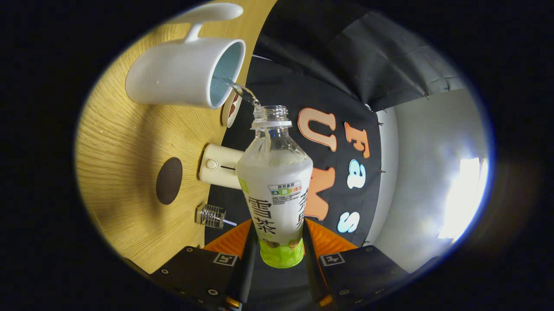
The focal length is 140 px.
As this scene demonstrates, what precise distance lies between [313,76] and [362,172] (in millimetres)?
845

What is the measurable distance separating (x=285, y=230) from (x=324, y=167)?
695 mm

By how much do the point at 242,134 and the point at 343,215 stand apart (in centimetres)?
80.3

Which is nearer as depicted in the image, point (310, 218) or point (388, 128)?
point (310, 218)

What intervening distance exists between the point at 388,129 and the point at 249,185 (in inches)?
67.39

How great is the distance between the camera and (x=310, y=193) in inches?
27.23

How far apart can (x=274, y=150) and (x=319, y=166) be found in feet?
2.251

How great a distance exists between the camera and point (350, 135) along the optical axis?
0.880m

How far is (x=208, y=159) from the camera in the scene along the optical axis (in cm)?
29.4

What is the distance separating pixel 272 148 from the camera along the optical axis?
0.086m

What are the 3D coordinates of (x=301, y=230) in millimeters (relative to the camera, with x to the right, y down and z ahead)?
(19, 73, 114)

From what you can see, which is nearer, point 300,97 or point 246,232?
point 246,232

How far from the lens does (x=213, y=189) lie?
0.554 metres

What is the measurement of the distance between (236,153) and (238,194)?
0.331 metres

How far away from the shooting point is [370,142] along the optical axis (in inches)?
38.43

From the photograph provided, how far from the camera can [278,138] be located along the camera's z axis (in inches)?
3.49

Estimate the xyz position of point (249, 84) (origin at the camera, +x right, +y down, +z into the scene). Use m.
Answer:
(-0.177, -0.505, 0.686)

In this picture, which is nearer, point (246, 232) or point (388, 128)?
point (246, 232)

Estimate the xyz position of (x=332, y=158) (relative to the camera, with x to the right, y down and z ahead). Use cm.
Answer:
(30.2, -1.9, 78.4)

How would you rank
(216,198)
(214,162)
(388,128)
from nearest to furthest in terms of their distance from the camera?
(214,162) < (216,198) < (388,128)

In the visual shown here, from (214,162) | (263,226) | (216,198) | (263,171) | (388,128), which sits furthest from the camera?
(388,128)

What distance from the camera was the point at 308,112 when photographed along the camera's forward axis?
778 millimetres

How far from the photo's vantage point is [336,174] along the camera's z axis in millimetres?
778
